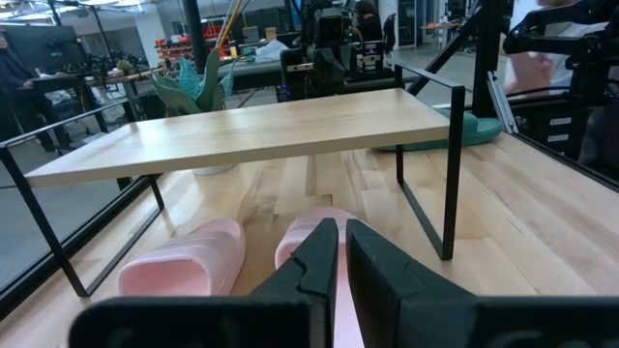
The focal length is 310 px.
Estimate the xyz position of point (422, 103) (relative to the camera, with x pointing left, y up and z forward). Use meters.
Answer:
(-0.144, 0.096, 0.409)

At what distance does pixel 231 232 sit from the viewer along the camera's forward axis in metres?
0.434

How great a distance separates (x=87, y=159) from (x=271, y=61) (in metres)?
1.169

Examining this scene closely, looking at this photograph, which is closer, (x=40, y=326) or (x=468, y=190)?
(x=40, y=326)

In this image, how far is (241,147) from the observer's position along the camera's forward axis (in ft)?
1.089

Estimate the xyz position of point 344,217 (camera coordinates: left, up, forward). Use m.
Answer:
(-0.042, -0.053, 0.406)

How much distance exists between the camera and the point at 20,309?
41.5 cm

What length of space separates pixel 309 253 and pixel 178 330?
0.043m

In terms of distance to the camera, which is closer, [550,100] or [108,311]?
[108,311]

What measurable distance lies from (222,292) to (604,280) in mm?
419

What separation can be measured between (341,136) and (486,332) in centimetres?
29.1

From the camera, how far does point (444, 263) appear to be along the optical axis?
1.271 feet

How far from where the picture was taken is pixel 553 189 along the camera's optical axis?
1.669 feet

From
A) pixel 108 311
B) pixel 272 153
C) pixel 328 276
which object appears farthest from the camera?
pixel 272 153

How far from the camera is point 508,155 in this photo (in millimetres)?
648

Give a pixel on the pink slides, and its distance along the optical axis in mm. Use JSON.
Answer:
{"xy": [184, 266], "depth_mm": 357}

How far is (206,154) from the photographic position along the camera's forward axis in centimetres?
32.6

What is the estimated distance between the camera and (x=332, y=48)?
21.76 inches
